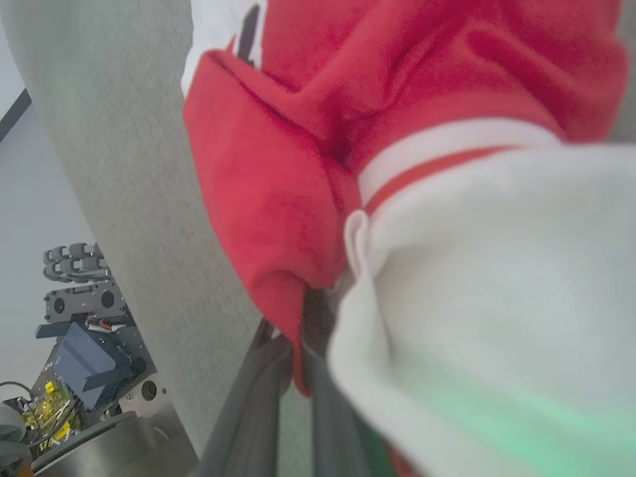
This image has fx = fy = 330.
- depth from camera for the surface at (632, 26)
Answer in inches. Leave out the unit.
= 4.4
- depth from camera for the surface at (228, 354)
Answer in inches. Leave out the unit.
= 6.2
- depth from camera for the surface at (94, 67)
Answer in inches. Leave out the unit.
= 8.2
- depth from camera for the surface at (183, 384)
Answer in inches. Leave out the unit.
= 6.9
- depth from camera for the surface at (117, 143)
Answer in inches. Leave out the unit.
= 7.7
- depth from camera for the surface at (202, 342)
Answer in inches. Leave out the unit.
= 6.5
